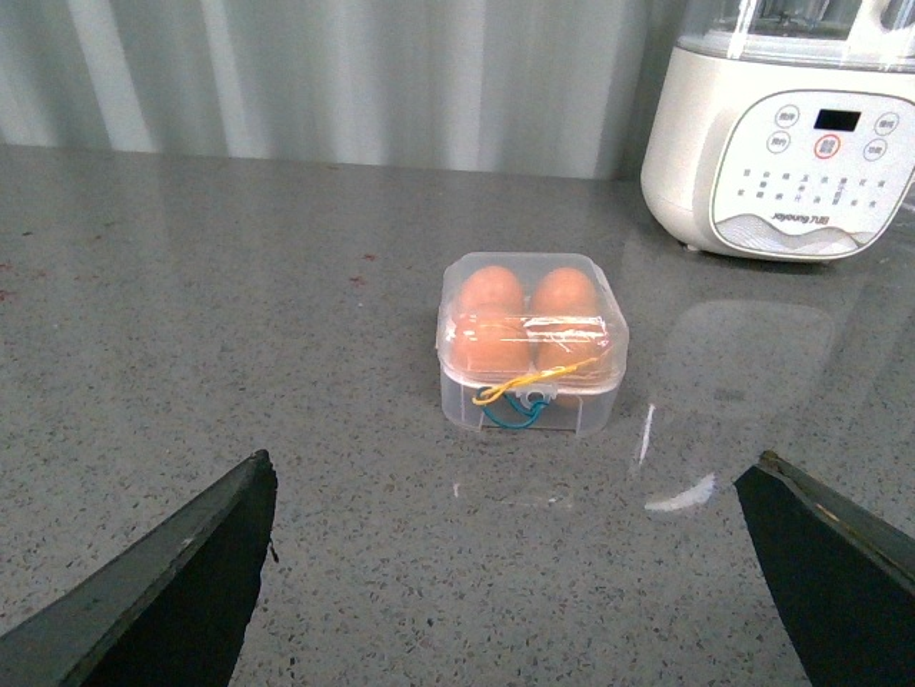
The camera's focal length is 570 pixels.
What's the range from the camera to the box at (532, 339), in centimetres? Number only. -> 29
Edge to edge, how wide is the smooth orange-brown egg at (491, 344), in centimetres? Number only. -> 4
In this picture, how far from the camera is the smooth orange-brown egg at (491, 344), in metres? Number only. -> 0.28
